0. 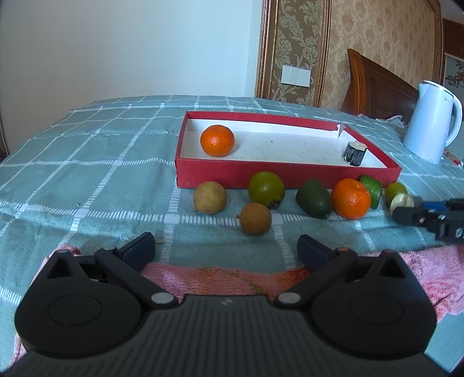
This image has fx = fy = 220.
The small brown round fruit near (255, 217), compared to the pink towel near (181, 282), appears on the right side in the image.
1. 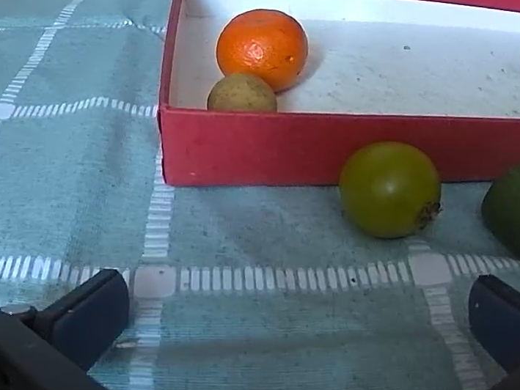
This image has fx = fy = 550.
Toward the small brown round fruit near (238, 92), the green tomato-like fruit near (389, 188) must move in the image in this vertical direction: up.
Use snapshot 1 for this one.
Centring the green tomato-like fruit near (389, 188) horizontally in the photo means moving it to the left.
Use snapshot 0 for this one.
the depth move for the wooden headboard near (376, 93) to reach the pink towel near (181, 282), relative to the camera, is closer
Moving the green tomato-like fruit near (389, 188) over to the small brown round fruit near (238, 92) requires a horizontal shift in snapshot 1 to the left.
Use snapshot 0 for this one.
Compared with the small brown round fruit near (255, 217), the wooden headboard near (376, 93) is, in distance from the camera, farther.
